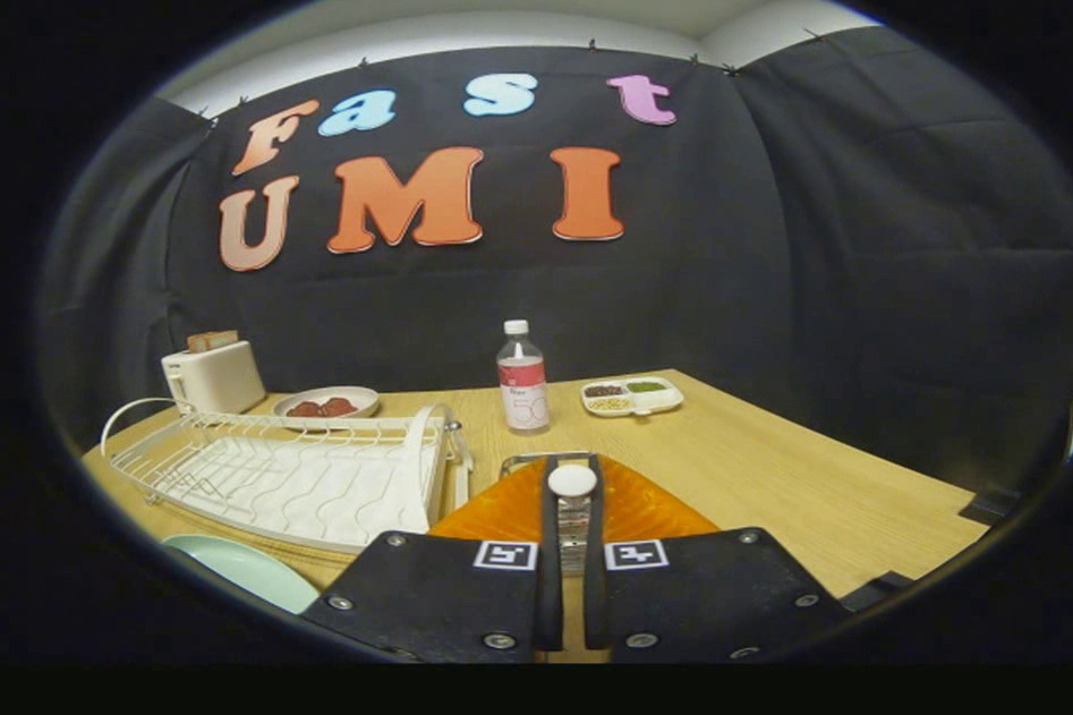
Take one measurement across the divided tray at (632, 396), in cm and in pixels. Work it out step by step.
Actual size ≈ 16.5 cm
Edge pixels: (580, 398), (682, 395)
Apparent size = sqrt((682 - 580)^2 + (398 - 395)^2) = 102 px
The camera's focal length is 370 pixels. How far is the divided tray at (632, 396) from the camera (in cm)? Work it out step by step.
Distance = focal length * actual size / apparent size = 370 * 16.5 / 102 = 59.9 cm
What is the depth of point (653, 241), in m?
0.786
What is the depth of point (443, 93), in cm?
66.4
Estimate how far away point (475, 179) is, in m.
0.702
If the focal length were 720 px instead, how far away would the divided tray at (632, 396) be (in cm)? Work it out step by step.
Distance = focal length * actual size / apparent size = 720 * 16.5 / 102 = 116.5 cm
